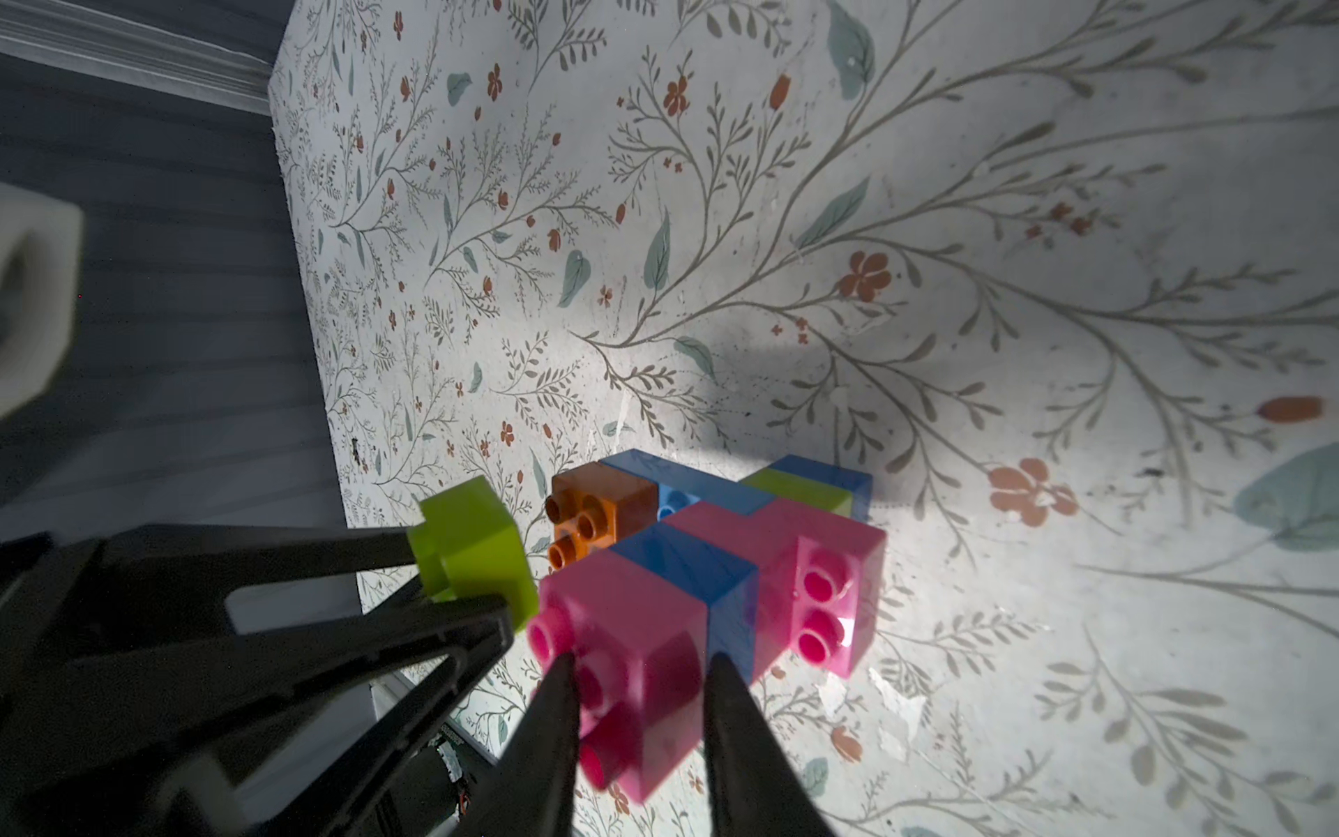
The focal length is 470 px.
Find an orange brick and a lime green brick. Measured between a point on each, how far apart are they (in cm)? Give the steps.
Orange brick: at (602, 503), depth ≈ 14.6 cm
Lime green brick: at (467, 547), depth ≈ 11.4 cm
Offset in the image plane ≈ 3.0 cm
Depth offset = 14.6 − 11.4 = 3.2 cm
Total distance = √(offset in the image plane² + depth offset²) = √(3.0² + 3.2²) = 4.4 cm
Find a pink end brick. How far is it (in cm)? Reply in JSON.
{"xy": [616, 614], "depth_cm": 9.0}
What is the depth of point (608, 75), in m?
0.215
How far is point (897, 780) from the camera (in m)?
0.171
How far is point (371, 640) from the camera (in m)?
0.099
